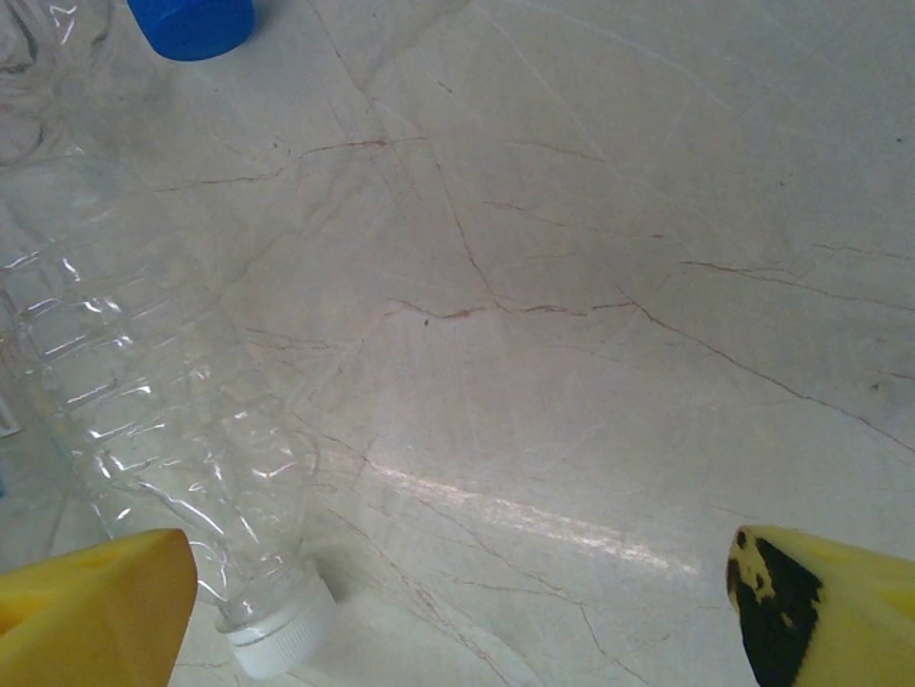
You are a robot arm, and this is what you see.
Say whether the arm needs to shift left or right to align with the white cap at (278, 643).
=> left
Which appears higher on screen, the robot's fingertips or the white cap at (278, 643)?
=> The robot's fingertips.
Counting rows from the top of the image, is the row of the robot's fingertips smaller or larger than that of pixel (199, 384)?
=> Larger.
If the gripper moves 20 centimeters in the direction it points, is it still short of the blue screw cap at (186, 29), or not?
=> Nope.
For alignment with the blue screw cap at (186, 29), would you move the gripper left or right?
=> left
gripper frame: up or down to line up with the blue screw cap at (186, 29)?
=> up
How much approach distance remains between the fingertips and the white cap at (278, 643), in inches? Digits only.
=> 1.5
